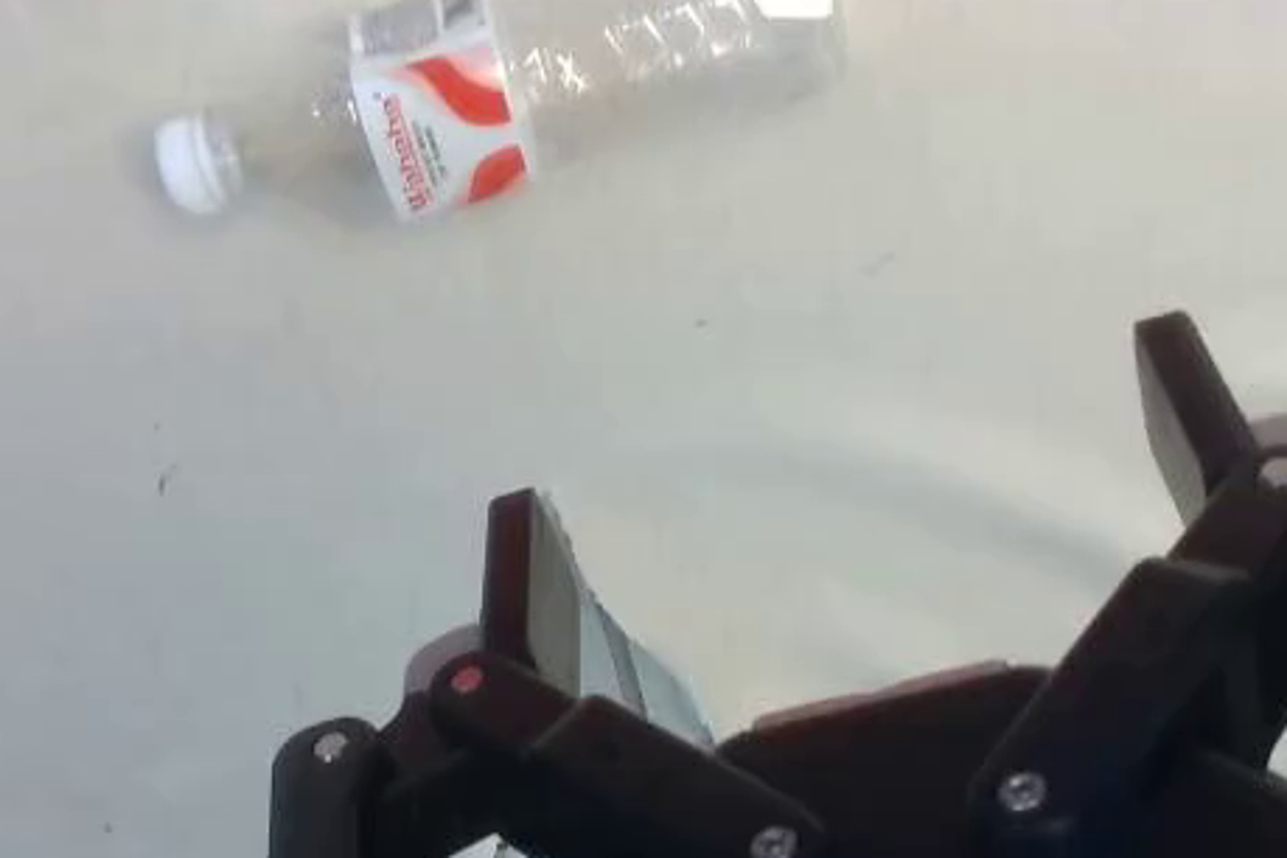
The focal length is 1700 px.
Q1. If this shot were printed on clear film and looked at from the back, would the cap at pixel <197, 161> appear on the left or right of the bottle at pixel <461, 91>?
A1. right

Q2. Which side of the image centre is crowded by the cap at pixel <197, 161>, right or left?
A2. left

